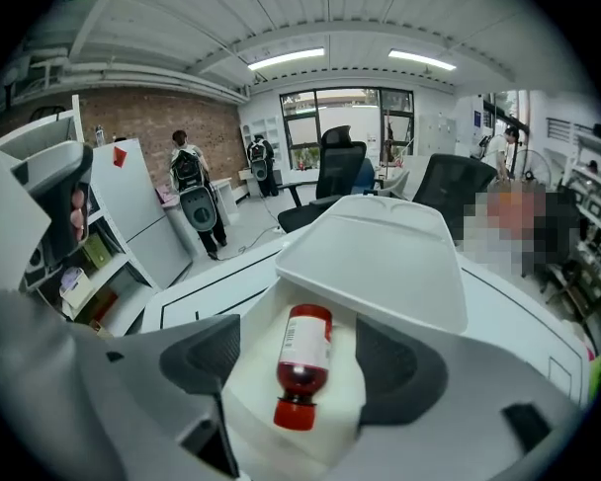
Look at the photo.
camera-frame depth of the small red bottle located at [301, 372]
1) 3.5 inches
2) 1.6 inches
1
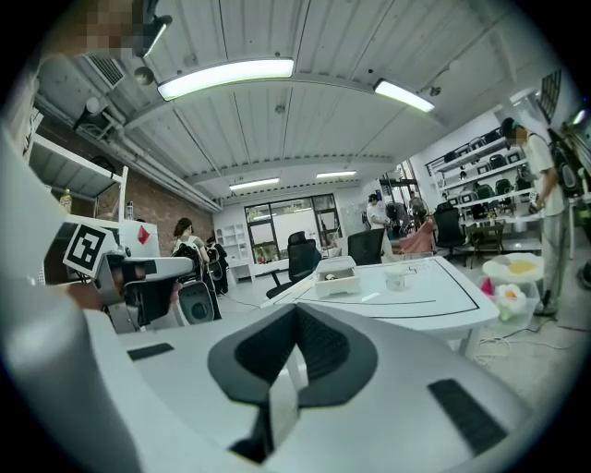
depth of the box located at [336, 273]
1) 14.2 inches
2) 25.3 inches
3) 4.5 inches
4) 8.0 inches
2
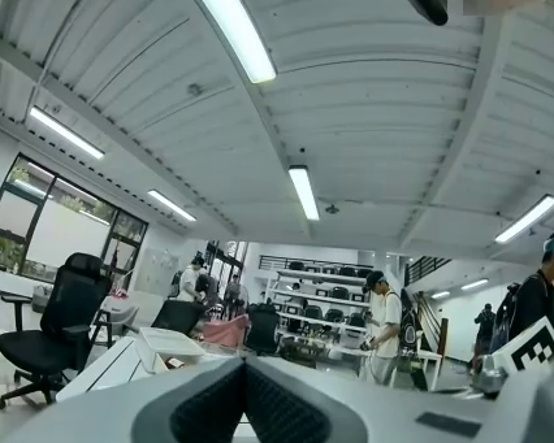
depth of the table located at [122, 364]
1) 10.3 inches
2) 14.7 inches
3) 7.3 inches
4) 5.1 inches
2
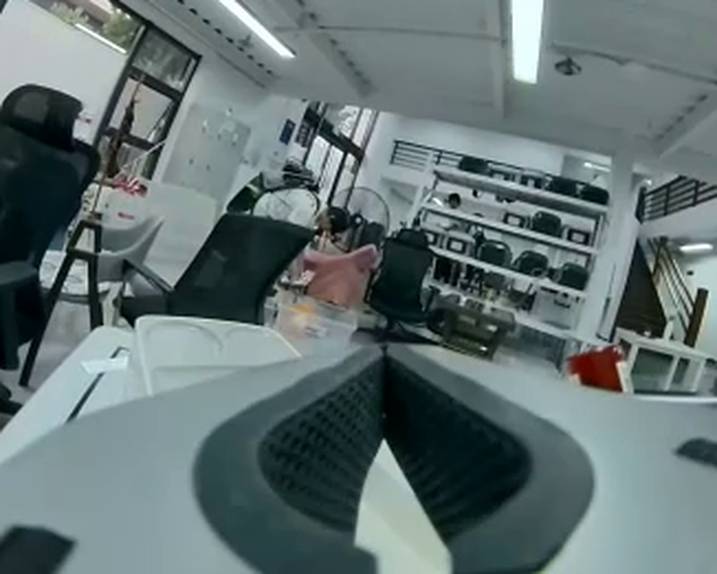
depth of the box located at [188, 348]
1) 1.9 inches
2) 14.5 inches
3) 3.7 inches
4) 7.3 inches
2
